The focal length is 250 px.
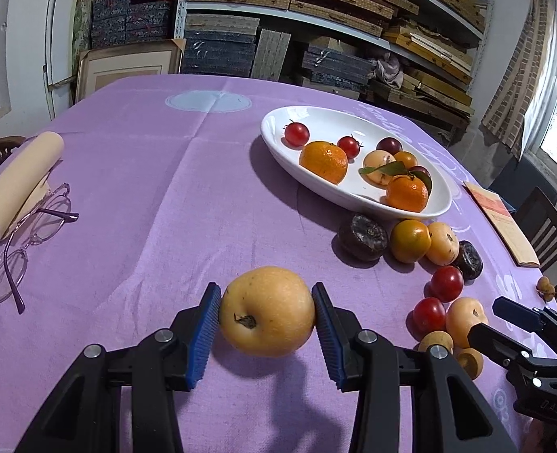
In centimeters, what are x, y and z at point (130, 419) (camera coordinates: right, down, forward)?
(-7.4, 9.9, 8.1)

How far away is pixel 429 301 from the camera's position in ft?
0.49

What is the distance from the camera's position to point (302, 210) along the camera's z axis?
0.746 ft

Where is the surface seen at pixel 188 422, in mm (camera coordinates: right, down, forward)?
(-44, 99, 90)

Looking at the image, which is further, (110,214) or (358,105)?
(358,105)

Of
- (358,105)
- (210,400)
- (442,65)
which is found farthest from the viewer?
(442,65)

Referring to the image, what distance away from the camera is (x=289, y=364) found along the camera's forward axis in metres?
0.13

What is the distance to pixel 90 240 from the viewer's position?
15.1cm

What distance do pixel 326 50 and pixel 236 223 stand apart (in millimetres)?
1357

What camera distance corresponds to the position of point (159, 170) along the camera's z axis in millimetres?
229

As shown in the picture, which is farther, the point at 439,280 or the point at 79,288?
the point at 439,280

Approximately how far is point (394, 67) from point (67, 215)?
1.73 metres

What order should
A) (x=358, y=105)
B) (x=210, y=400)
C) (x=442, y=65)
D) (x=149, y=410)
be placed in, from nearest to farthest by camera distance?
1. (x=149, y=410)
2. (x=210, y=400)
3. (x=358, y=105)
4. (x=442, y=65)

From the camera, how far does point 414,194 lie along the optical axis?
0.716 ft

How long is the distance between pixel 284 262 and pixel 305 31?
1.48m

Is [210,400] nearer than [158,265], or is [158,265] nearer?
[210,400]

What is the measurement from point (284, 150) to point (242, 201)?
0.337ft

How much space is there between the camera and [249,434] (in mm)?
93

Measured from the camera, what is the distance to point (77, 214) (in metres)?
0.16

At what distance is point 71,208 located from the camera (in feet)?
0.55

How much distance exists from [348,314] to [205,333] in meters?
0.06

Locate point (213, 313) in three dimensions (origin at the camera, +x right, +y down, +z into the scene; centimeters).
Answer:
(-2.9, 3.9, 10.3)
